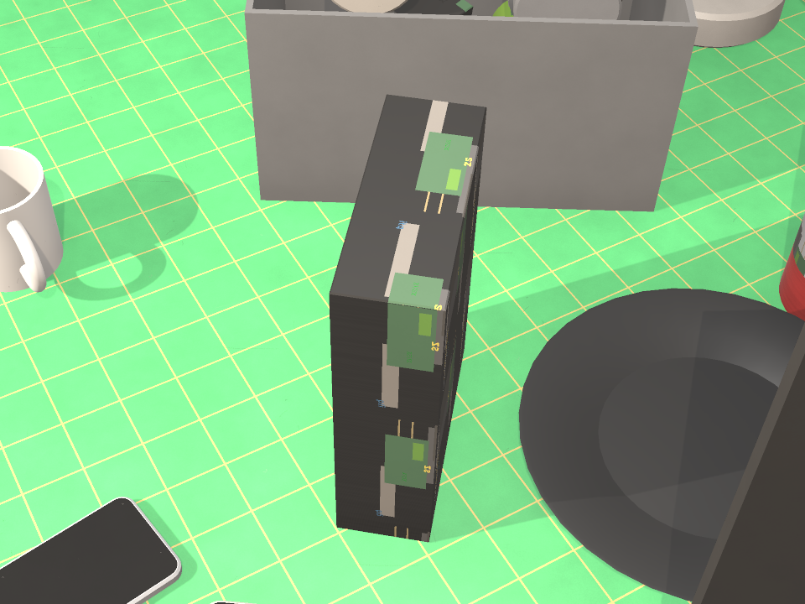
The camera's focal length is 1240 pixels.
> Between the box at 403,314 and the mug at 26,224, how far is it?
Around 14.1 inches
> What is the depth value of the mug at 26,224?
Around 33.3 inches
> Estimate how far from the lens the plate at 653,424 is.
Around 31.9 inches
